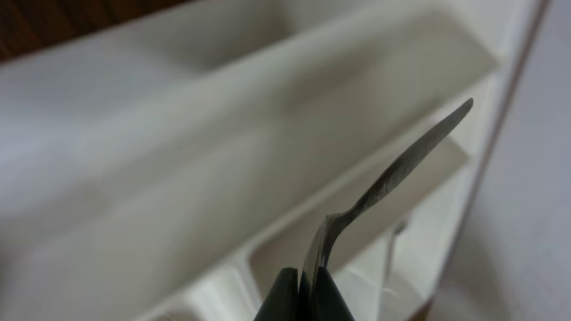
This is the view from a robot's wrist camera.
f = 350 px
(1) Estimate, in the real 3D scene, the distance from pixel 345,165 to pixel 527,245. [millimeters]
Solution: 500 millimeters.
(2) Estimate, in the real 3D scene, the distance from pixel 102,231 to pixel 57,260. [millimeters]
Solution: 17 millimeters.
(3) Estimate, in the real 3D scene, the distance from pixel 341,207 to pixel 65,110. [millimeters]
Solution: 155 millimeters.
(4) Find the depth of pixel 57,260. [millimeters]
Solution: 133 millimeters.
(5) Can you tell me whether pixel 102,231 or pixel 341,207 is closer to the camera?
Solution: Pixel 102,231.
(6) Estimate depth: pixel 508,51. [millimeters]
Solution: 205 millimeters.
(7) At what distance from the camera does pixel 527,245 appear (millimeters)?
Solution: 499 millimeters.
